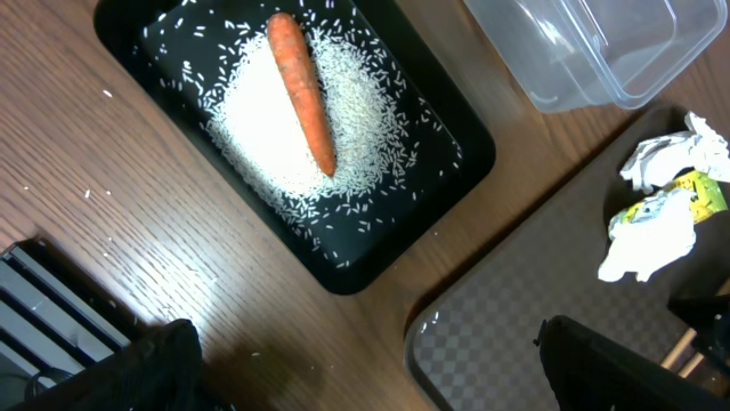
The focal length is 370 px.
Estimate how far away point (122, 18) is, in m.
0.26
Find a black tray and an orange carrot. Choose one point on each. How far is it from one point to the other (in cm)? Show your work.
Black tray: at (460, 144), depth ≈ 34.2 cm
Orange carrot: at (288, 45), depth ≈ 28.0 cm
Difference in the image plane ≈ 16.0 cm
Depth difference = 34.2 - 28.0 = 6.2 cm
Distance = √(difference in the image plane² + depth difference²) = √(16.0² + 6.2²) = 17.2 cm
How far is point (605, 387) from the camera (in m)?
0.07
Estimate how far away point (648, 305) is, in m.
0.41
